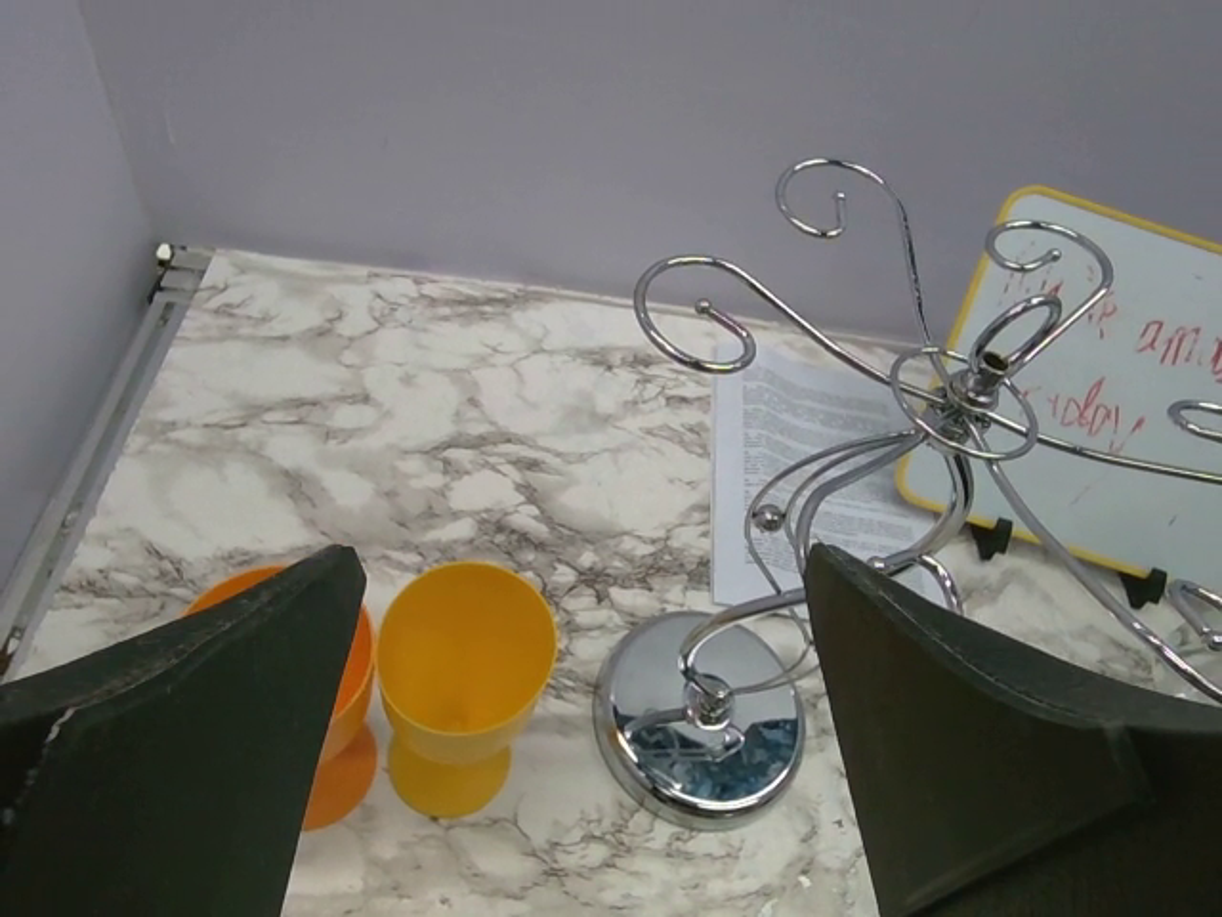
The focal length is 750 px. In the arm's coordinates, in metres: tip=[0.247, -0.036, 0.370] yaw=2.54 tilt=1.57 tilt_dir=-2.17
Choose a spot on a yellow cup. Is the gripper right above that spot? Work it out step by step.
Yellow cup: pixel (468, 631)
Spot straight below the gripper: (464, 903)
Gap right in the picture ~ -0.019 m
Gap up in the picture ~ 0.104 m
Picture right, in the arm's axes = (cos(yaw), sin(yaw)) = (cos(2.54), sin(2.54)) = (-0.824, 0.566)
Picture up, in the arm's axes = (-sin(yaw), cos(yaw)) = (-0.566, -0.824)
Move = gap right * picture right + gap up * picture up = -0.019 * (-0.824, 0.566) + 0.104 * (-0.566, -0.824) = (-0.043, -0.096) m
New position = tip + move = (0.247, -0.036) + (-0.043, -0.096) = (0.204, -0.132) m
Distance to move = sqrt((-0.043)**2 + (-0.096)**2) = 0.105 m
Lined up (within 0.02 m)? 0.105 >= 0.02, so no
